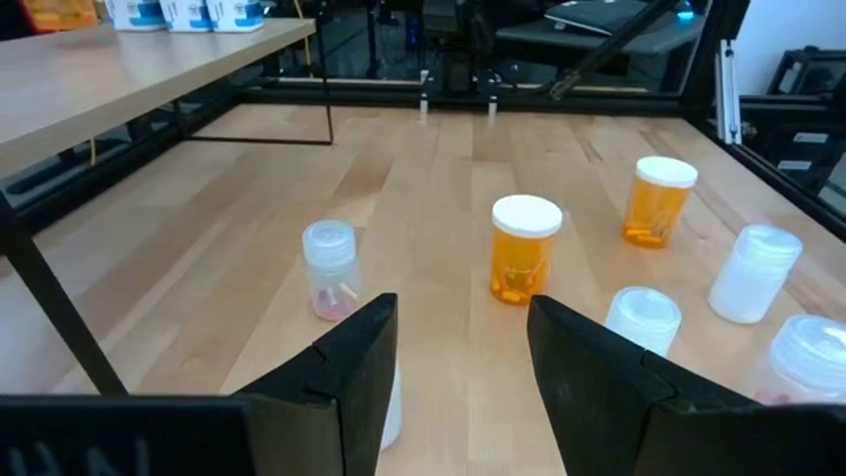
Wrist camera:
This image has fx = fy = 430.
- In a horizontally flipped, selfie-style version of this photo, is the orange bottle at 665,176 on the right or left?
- Left.
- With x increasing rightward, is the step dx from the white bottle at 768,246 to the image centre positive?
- No.
